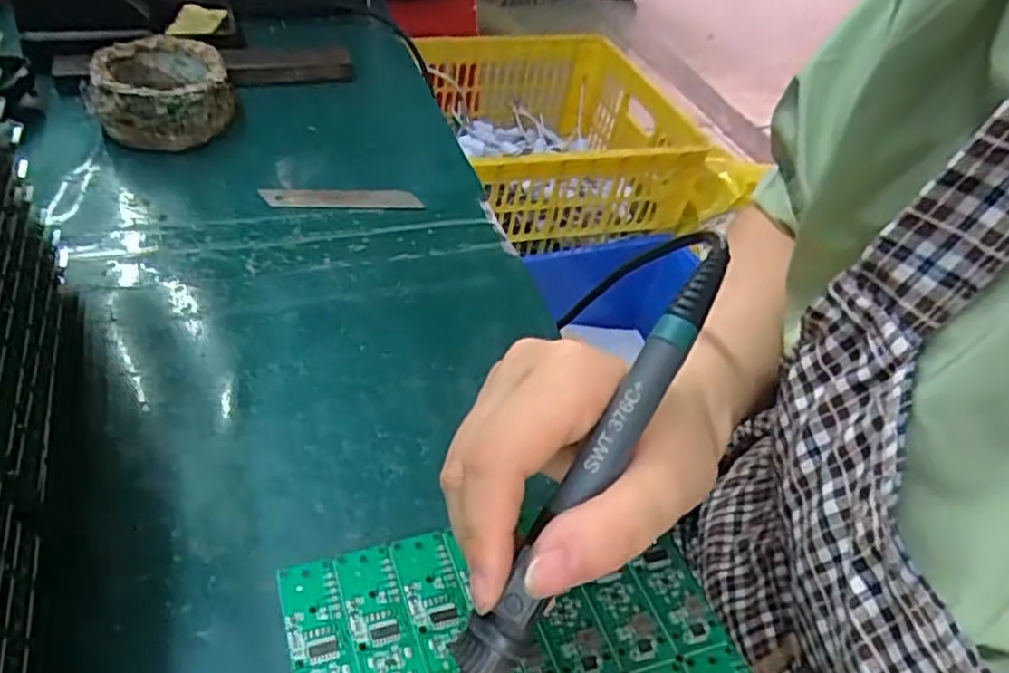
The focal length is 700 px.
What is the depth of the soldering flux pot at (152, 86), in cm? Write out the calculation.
Opposite edges: (86, 95), (236, 95)
Actual size: about 9.9 cm
Size in the image = 236 - 86 = 150 px
Distance from the camera = focal length * actual size / size in the image = 700 * 9.9 / 150 = 46.2 cm
